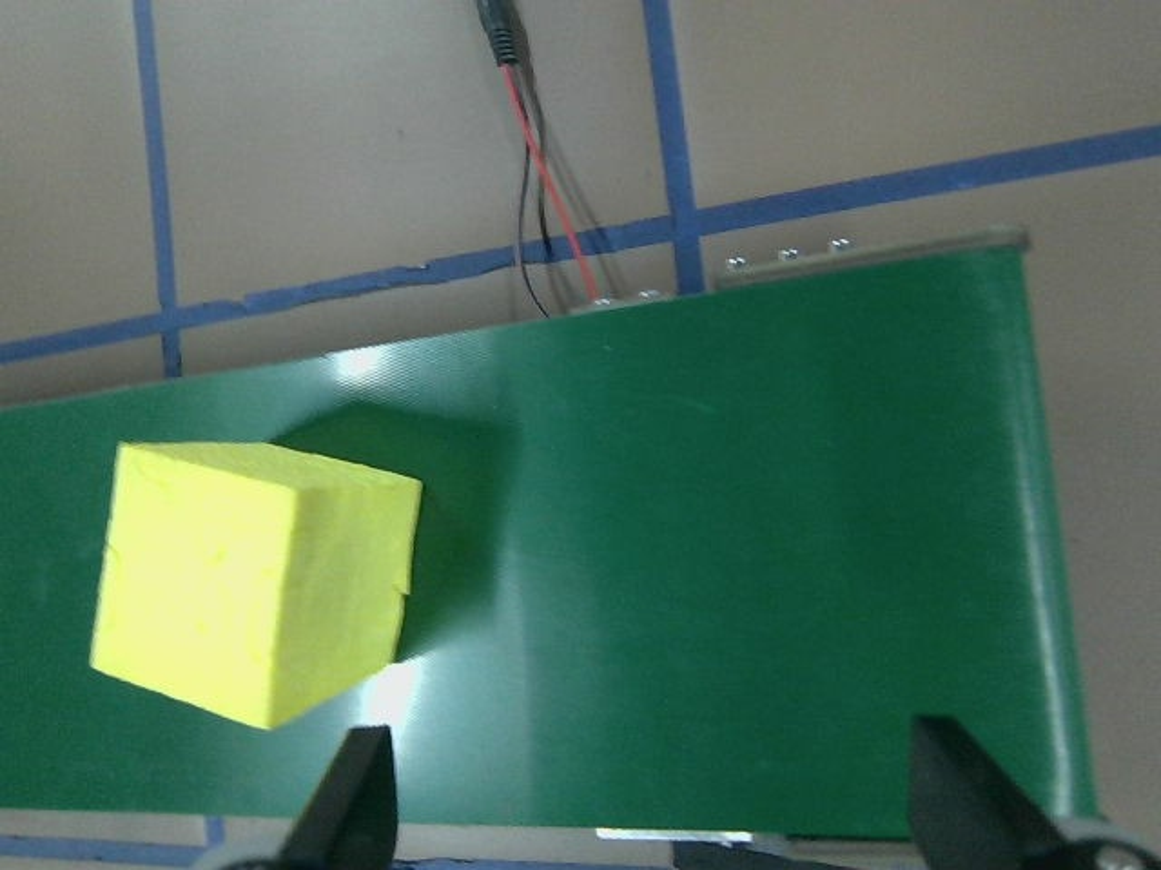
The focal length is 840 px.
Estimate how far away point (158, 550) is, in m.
0.220
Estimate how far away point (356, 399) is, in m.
0.271
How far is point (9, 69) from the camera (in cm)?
41.1
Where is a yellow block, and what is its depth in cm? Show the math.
Position in the image: (254, 580)
Edge pixels: (103, 565), (405, 605)
Span in the image = sqrt((405 - 103)^2 + (605 - 565)^2) = 305 px
True span: about 8.4 cm
Distance = focal length * true span / span in the image = 840 * 8.4 / 305 = 23.1 cm
